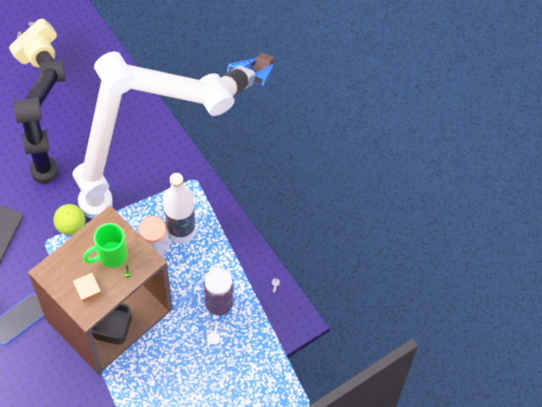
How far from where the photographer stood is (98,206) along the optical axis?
349.3 centimetres

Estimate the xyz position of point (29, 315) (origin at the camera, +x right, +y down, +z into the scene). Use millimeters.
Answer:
(-606, 281, 3392)

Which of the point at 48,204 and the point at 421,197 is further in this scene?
the point at 421,197

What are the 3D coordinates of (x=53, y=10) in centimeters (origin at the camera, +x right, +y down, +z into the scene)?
(-60.9, -54.0, 379.0)

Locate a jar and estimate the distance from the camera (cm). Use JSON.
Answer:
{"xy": [218, 292], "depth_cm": 327.2}

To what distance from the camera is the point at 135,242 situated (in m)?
3.153

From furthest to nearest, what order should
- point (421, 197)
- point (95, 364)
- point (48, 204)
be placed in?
point (421, 197) → point (48, 204) → point (95, 364)

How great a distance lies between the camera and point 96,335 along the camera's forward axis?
3.326 meters

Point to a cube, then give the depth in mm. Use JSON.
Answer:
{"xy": [263, 61], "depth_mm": 3359}

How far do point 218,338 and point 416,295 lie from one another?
1215 mm

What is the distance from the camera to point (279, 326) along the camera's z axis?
3402 millimetres

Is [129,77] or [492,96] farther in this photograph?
[492,96]

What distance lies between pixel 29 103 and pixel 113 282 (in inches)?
19.91

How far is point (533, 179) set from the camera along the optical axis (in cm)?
462.2

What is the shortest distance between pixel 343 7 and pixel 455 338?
1.309 m

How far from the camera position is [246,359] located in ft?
11.023

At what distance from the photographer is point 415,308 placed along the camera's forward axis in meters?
4.412

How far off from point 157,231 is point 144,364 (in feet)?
1.088

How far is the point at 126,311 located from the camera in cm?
338.1
